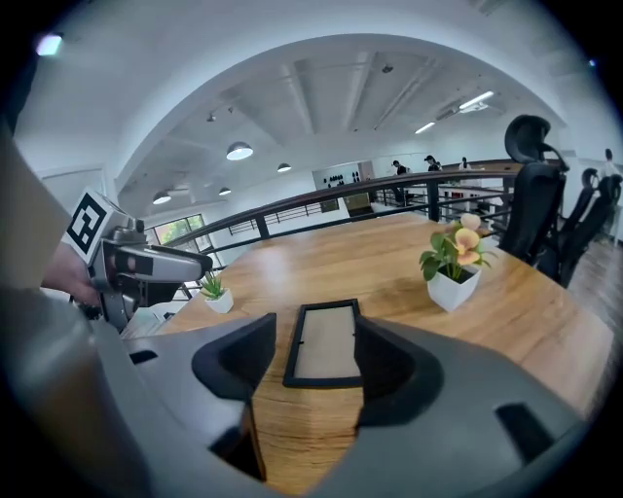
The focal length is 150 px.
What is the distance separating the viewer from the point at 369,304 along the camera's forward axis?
25.6cm

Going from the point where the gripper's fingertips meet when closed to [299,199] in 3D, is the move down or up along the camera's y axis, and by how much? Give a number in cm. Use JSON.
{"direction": "up", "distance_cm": 35.0}

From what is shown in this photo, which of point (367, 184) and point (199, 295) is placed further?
point (367, 184)

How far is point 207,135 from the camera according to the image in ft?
8.754

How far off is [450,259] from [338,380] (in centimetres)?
21.7

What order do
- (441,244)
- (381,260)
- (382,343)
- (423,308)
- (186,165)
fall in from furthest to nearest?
1. (186,165)
2. (381,260)
3. (423,308)
4. (441,244)
5. (382,343)

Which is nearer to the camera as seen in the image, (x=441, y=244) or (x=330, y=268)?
(x=441, y=244)

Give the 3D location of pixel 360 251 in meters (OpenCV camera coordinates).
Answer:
(0.154, 0.021, 0.476)

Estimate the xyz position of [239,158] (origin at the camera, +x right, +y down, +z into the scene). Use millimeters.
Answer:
(-1423, -1668, 2403)

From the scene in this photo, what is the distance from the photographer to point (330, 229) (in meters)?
0.816

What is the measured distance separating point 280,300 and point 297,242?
0.415 metres

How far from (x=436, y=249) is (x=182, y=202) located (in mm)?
5888

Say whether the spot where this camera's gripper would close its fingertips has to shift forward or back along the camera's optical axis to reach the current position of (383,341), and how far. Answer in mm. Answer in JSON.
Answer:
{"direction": "back", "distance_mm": 46}

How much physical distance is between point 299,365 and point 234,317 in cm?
20.8

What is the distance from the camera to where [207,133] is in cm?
260.5

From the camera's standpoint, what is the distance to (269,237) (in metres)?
1.050

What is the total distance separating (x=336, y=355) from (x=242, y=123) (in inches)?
180.14

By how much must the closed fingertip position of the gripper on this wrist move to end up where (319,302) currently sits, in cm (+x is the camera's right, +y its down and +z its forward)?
(1.8, 6.2, 17.4)

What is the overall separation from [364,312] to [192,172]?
594.5cm

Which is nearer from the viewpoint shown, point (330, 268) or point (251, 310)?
point (251, 310)

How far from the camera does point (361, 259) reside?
42.5cm

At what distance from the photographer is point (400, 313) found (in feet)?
0.708

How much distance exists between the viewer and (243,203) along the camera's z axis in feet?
18.689

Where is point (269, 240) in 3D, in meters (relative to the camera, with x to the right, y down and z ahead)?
(-0.284, -0.027, 0.901)

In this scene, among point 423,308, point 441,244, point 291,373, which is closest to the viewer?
point 291,373

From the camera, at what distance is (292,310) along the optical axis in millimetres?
288

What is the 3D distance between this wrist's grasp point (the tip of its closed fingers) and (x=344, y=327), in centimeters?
14.6
